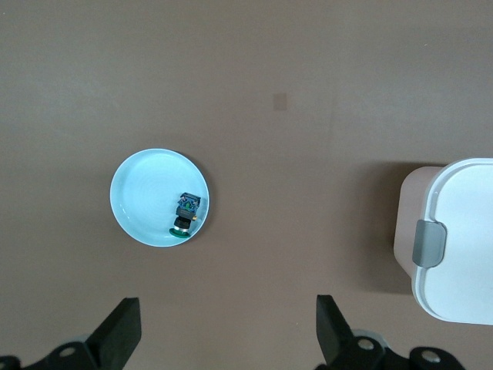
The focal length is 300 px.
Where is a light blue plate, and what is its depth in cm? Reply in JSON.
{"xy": [146, 192], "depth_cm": 55.9}
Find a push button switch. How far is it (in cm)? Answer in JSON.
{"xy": [185, 213], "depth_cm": 53.5}
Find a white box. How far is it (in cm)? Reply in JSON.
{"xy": [463, 247], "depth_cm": 40.4}
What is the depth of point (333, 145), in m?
0.535
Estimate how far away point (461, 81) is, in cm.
50.9
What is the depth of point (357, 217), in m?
0.555
